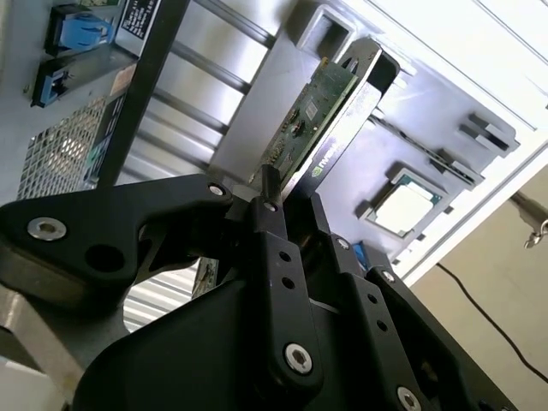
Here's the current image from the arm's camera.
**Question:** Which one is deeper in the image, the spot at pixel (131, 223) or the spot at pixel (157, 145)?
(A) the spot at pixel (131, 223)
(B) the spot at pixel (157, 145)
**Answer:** B

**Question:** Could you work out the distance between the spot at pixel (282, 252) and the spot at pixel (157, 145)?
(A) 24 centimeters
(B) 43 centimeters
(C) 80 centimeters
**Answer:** A

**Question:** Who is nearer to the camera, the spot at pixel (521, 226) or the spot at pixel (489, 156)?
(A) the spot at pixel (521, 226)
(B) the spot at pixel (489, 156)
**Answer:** B

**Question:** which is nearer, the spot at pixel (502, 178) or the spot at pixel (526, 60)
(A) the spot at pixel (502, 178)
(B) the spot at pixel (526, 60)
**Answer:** B

